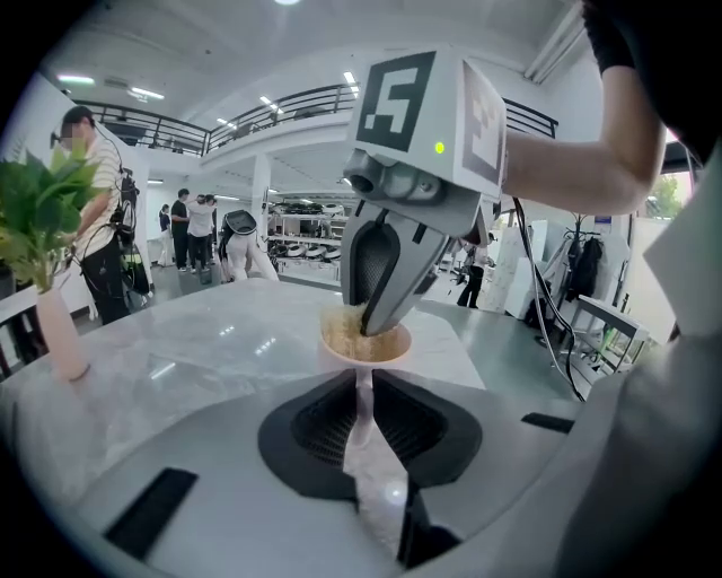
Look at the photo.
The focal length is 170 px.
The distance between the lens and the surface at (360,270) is 15 cm.
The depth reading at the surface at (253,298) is 39 cm.
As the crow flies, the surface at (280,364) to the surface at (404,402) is 19 cm.
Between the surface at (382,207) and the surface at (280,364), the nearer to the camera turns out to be the surface at (382,207).
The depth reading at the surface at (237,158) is 246 cm.
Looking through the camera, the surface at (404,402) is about 7 cm away.
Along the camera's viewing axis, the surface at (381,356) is 14 cm out.
